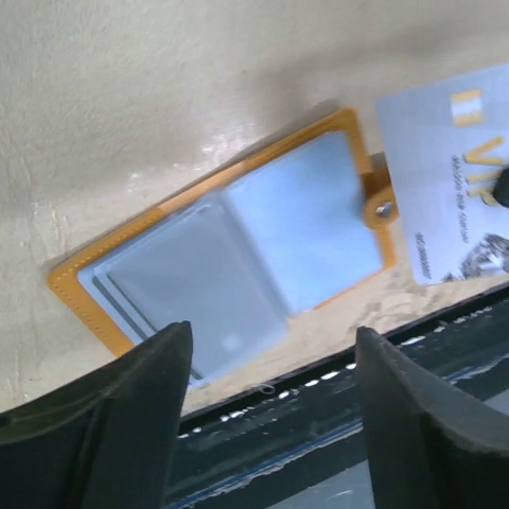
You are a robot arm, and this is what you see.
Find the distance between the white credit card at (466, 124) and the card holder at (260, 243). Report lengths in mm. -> Somewhere around 117 mm.
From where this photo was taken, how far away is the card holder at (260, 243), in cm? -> 22.7 cm or so.
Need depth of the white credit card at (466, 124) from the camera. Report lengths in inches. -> That's 5.5 in.
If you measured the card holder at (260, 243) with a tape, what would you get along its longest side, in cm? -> It comes to about 16.0 cm.
